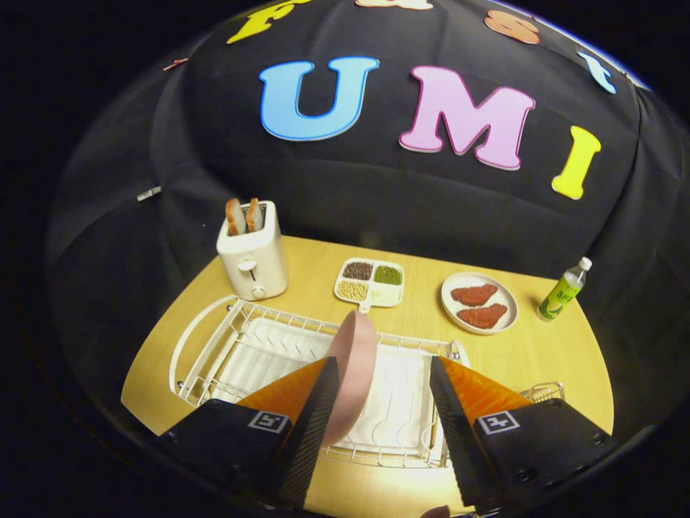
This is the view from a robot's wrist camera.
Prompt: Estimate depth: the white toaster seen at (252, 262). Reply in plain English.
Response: The depth of the white toaster seen at (252, 262) is 43.6 cm.

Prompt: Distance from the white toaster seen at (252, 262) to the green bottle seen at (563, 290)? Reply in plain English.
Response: The Euclidean distance from the green bottle seen at (563, 290) to the white toaster seen at (252, 262) measures 68.6 cm.

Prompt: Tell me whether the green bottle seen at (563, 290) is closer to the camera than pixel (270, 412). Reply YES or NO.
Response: NO

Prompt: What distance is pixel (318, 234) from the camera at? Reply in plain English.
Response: Pixel (318, 234) appears at a camera distance of 77.4 cm.

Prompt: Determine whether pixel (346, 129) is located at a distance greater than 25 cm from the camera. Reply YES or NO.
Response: YES

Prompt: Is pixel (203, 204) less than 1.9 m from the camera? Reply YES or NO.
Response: YES

